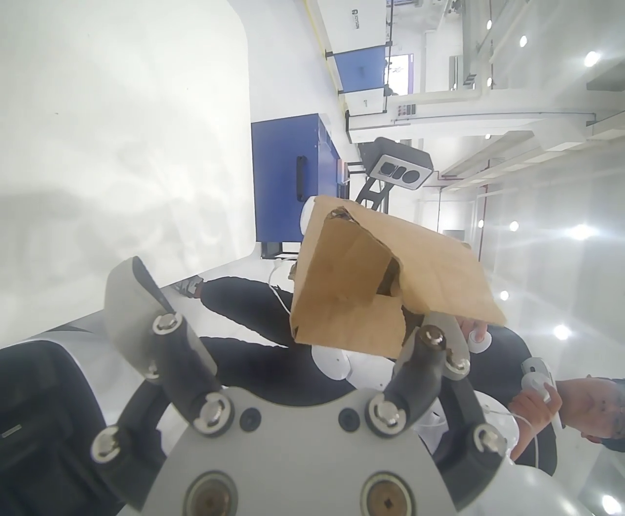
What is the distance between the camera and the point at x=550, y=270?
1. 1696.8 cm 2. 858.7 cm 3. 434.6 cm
3. 434.6 cm
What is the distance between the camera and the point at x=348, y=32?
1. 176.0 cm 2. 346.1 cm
2. 346.1 cm
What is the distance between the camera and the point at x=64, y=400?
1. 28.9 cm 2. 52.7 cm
2. 52.7 cm
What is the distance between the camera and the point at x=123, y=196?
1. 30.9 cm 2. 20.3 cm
1. 30.9 cm
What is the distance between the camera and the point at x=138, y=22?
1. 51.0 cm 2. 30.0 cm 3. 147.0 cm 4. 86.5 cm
2. 30.0 cm
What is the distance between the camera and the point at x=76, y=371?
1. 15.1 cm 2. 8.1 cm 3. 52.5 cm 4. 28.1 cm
3. 52.5 cm
